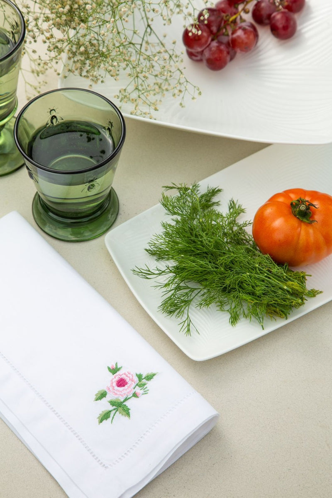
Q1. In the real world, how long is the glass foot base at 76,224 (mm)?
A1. 65

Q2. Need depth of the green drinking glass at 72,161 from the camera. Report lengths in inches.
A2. 22.7

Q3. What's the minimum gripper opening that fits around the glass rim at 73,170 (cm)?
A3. 8.2

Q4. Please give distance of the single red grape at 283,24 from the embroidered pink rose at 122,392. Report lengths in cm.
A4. 35.5

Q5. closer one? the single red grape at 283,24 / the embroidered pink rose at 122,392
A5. embroidered pink rose

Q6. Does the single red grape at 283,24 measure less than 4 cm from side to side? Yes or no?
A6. yes

